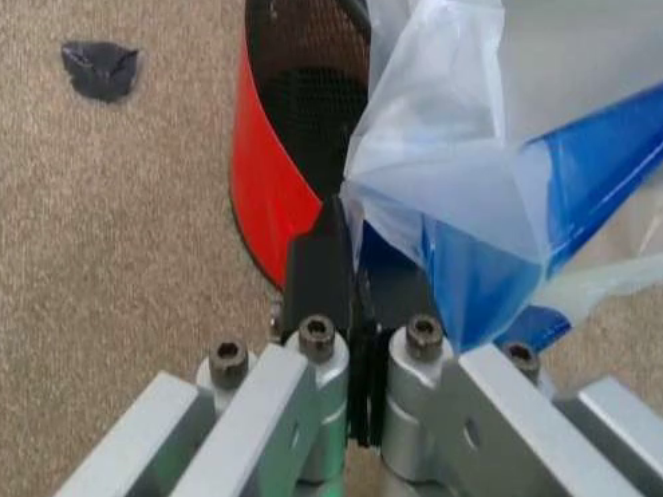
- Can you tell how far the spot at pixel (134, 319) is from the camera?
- 13.1 in.
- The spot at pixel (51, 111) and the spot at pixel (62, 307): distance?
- 5.0 in.
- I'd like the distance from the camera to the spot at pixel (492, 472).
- 3.0 in.
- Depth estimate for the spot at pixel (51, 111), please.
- 13.6 in.
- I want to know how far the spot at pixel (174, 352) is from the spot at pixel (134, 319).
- 1.4 in.
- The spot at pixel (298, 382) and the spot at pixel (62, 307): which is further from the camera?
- The spot at pixel (62, 307).
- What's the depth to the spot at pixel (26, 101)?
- 13.4 in.
